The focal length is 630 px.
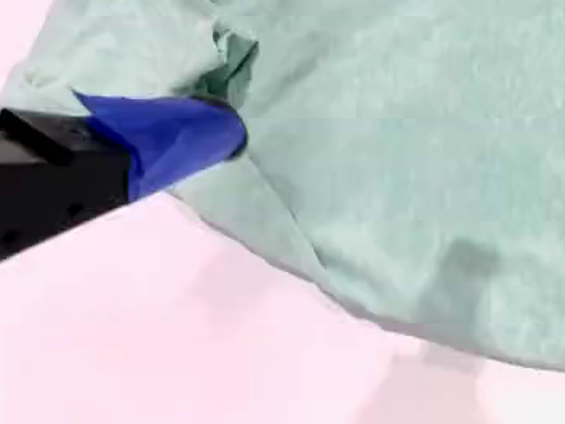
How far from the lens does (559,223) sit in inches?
5.57

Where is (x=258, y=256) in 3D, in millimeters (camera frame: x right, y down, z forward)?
(-7, 13, 191)

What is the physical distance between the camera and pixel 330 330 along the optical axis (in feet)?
0.570

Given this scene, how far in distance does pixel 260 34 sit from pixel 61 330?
13.5 centimetres

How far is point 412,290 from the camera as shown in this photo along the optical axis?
0.159m

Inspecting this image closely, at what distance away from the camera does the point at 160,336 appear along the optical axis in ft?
0.687

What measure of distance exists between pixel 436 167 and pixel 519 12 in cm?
4.2

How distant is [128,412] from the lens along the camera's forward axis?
0.700 ft

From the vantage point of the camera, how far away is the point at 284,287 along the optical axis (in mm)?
184

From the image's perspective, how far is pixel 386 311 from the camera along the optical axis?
0.162 metres

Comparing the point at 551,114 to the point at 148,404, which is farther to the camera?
the point at 148,404

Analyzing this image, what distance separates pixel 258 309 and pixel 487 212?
0.241 feet

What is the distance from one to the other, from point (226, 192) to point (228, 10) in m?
0.055

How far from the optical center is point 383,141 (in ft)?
0.545

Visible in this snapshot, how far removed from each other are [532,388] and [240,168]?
9.7cm

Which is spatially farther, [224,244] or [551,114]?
[224,244]

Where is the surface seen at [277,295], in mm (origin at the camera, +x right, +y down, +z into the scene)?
(-1, 24, 186)

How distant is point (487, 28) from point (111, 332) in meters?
0.157

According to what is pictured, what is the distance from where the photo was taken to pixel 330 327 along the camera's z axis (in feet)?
0.570

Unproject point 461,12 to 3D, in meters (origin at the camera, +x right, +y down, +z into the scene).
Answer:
(0.045, -0.050, 0.155)
